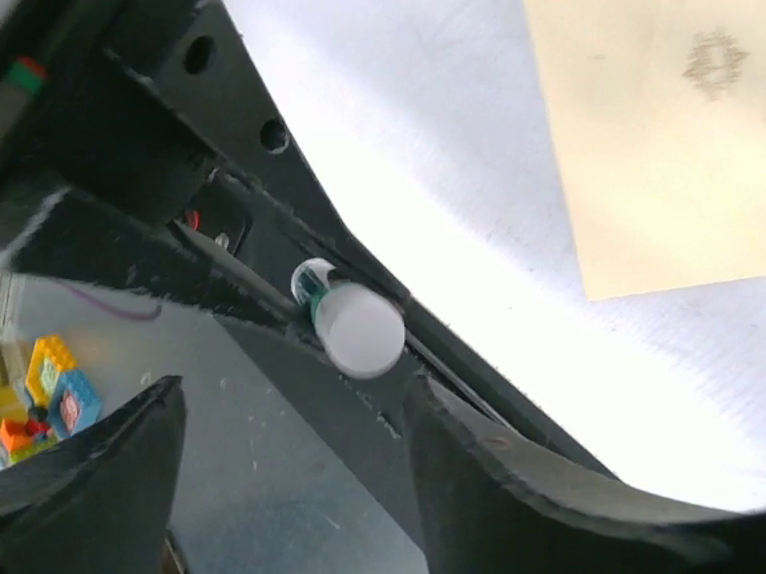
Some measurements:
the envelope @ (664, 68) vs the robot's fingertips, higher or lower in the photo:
higher
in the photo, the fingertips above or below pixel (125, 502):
above
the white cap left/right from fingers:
1.6 cm right
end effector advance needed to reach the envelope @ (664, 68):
21.1 cm
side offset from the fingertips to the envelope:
19.5 cm right
